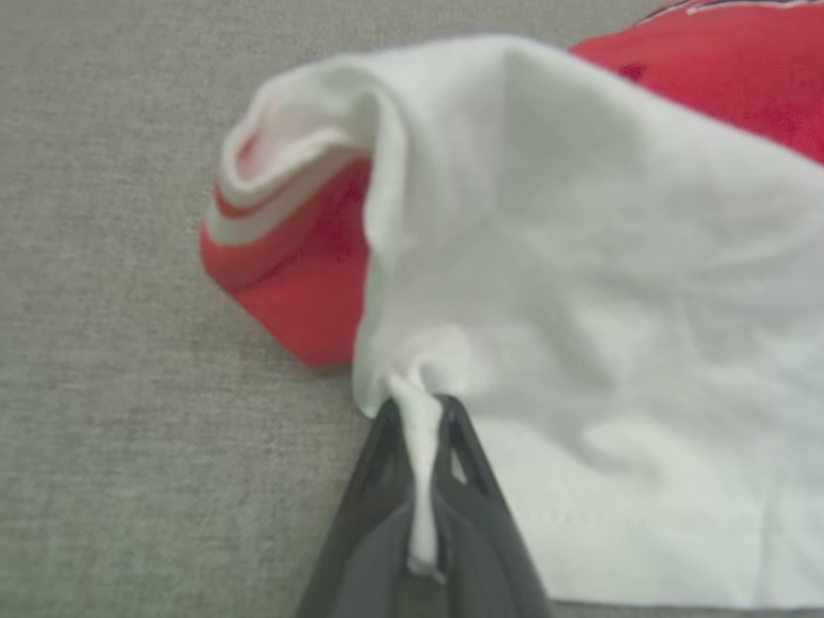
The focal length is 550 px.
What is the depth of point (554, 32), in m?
0.192
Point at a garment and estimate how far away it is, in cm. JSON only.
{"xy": [685, 315], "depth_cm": 9.3}
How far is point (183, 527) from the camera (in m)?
0.087
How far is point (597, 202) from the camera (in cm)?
8.1
